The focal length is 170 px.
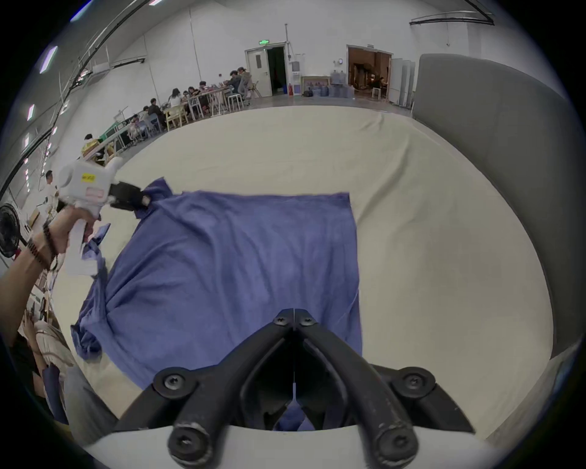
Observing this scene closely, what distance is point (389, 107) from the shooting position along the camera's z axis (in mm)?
3827

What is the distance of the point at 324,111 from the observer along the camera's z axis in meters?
0.793

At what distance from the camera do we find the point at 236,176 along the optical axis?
38.2 centimetres

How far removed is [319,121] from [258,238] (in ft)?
2.109

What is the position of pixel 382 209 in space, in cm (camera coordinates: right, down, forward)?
(15.8, -4.4, 27.8)

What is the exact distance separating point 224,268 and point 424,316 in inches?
10.62

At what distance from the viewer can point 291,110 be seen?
0.837 meters

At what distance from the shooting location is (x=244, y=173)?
387 millimetres

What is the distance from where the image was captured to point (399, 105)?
4.191m

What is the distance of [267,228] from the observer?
10.50 inches

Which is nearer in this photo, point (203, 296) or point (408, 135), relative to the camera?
point (203, 296)

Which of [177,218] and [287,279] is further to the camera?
[177,218]

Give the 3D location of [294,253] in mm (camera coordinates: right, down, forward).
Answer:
(2, 25, 233)

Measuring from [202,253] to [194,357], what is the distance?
148mm

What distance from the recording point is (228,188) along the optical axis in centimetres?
35.3

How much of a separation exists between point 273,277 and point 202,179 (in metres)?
0.337

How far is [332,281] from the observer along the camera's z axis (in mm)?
203

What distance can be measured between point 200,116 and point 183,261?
6.019 metres

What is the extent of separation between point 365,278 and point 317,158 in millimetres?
324

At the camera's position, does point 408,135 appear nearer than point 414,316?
No

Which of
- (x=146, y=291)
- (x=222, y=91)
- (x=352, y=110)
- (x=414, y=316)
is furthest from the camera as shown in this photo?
(x=222, y=91)

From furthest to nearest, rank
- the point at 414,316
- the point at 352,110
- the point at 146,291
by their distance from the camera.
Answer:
the point at 352,110 > the point at 146,291 > the point at 414,316

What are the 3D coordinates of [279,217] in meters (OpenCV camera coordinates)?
(-0.022, -0.029, 0.281)
